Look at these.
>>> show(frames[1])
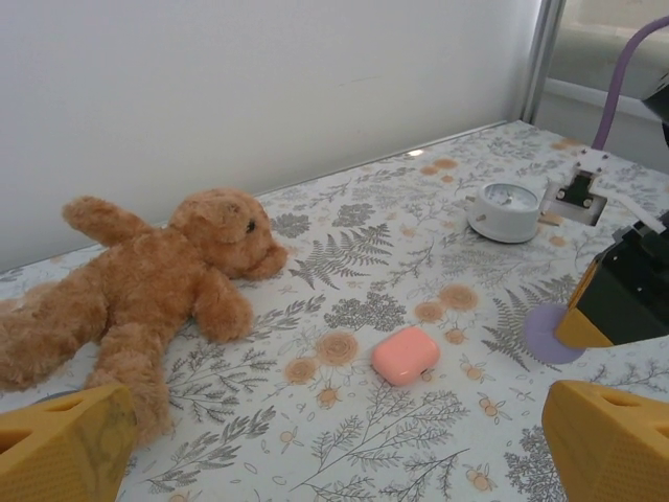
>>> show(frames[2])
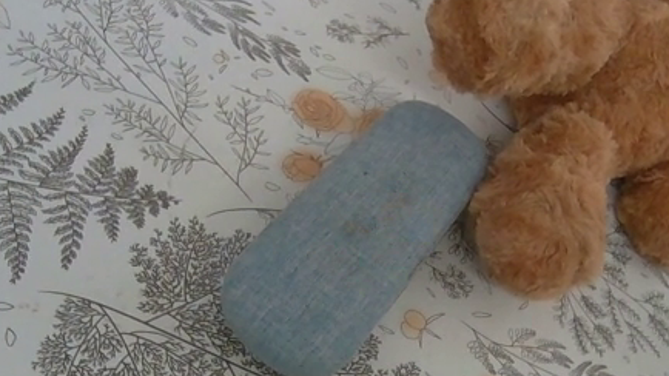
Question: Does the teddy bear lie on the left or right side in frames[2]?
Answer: right

